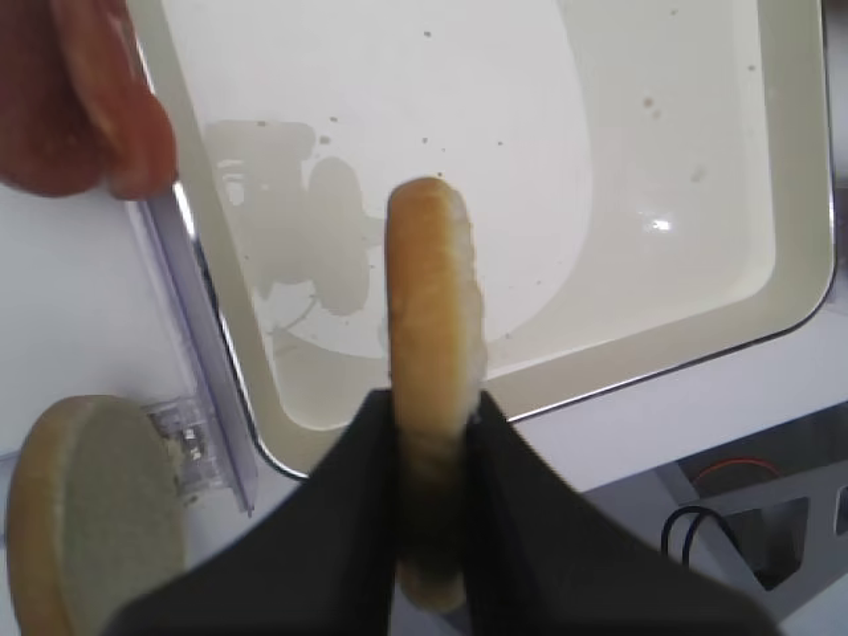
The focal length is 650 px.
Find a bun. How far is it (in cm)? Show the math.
Position in the image: (433, 292)
Edges: (393, 397), (479, 393)
Span in pixels = √((479 - 393)² + (397 - 393)²) = 86 px
Actual span ≈ 1.3 cm
Distance = focal length × actual span / span in pixels = 650 × 1.3 / 86 = 9.8 cm
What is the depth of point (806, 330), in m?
0.317
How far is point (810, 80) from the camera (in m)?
0.267
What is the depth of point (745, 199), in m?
0.294
